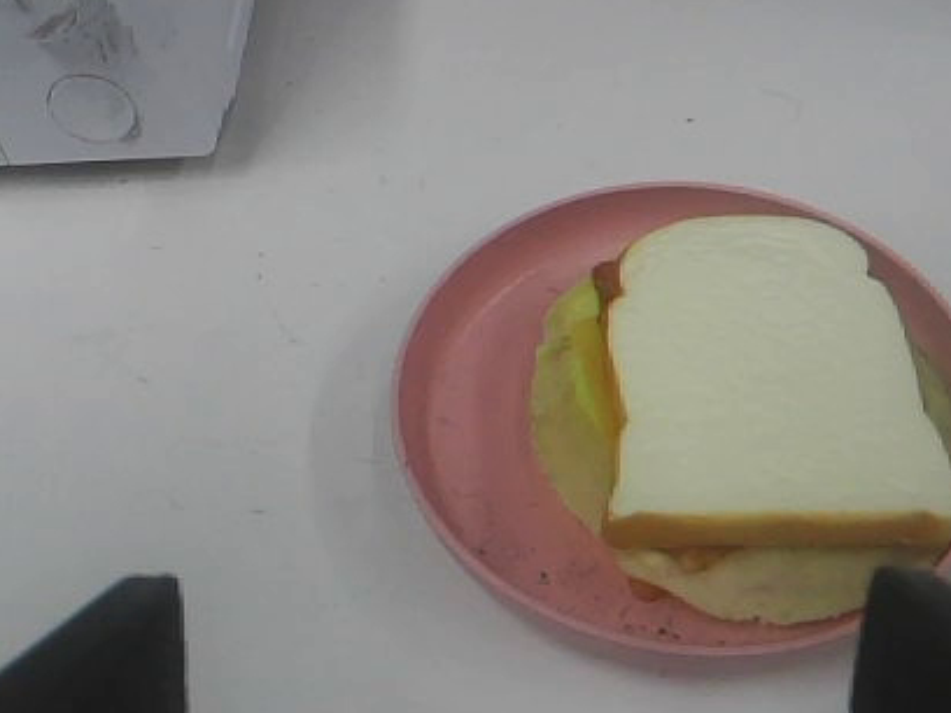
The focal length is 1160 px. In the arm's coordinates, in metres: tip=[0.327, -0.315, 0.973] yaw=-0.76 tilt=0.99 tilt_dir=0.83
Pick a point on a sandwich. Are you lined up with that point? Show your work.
Sandwich: pixel (779, 387)
Going straight down, the gripper lands: below the image
Gap right in the image ~ 0.086 m
Gap up in the image ~ 0.170 m
Image right, in the arm's axes = (cos(yaw), sin(yaw)) = (cos(-0.76), sin(-0.76)) = (0.725, -0.689)
Image up, in the arm's axes = (-sin(yaw), cos(yaw)) = (0.689, 0.725)
Move = gap right * image right + gap up * image up = 0.086 * (0.725, -0.689) + 0.170 * (0.689, 0.725) = (0.179, 0.064) m
New position = tip + move = (0.327, -0.315) + (0.179, 0.064) = (0.506, -0.251) m
Length of the move = sqrt(0.179**2 + 0.064**2) = 0.190 m
Lined up (within 0.02 m)? 0.190 >= 0.02, so no
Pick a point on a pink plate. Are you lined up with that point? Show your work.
Pink plate: pixel (462, 420)
Going straight down, the gripper lands: below the image
Gap right in the image ~ -0.023 m
Gap up in the image ~ 0.189 m
Image right, in the arm's axes = (cos(yaw), sin(yaw)) = (cos(-0.76), sin(-0.76)) = (0.725, -0.689)
Image up, in the arm's axes = (-sin(yaw), cos(yaw)) = (0.689, 0.725)
Move = gap right * image right + gap up * image up = -0.023 * (0.725, -0.689) + 0.189 * (0.689, 0.725) = (0.114, 0.153) m
New position = tip + move = (0.327, -0.315) + (0.114, 0.153) = (0.441, -0.162) m
Length of the move = sqrt(0.114**2 + 0.153**2) = 0.191 m
Lined up (within 0.02 m)? 0.191 >= 0.02, so no
